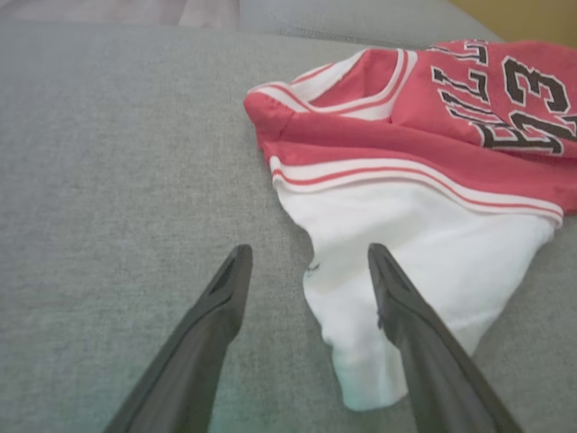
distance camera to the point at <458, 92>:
201 mm
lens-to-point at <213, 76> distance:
216 mm
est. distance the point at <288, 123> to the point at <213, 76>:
94 mm
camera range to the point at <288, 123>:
157 mm
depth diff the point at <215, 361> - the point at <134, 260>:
-46 mm
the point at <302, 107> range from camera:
169 mm
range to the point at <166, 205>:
134 mm
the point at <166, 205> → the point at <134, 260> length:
29 mm
